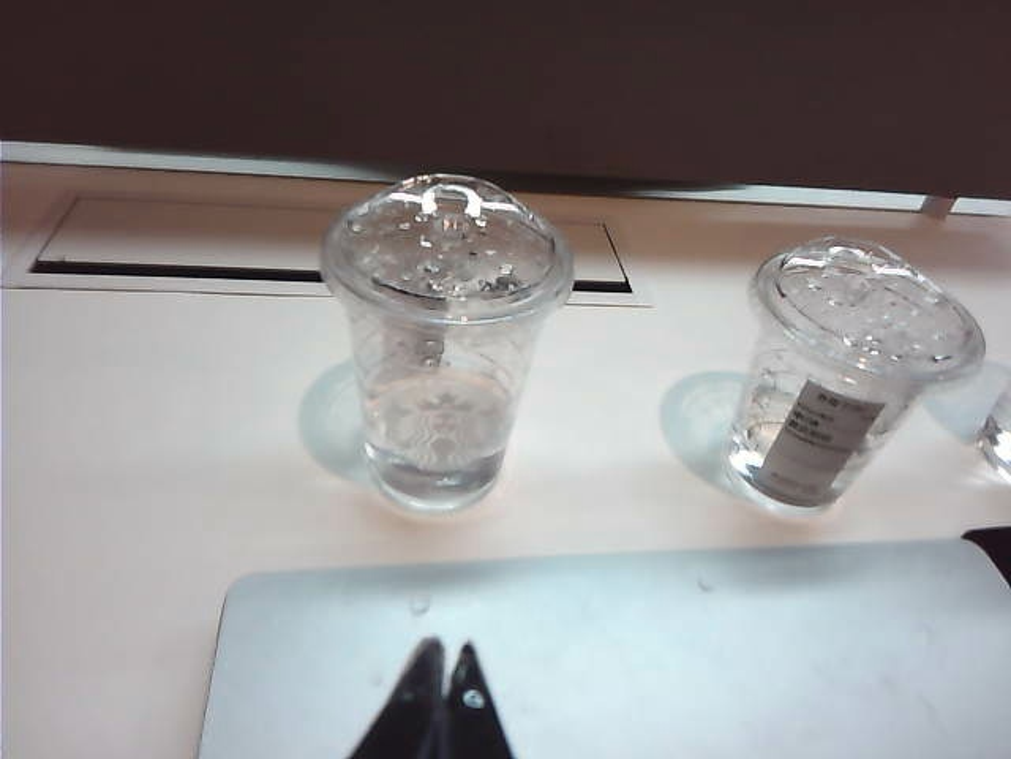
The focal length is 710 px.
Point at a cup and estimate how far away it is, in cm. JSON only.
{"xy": [444, 339], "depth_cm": 25.4}
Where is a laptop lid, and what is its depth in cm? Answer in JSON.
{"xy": [632, 649], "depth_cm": 26.9}
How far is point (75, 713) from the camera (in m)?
0.25
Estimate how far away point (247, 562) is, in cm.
30.0
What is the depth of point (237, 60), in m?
0.49
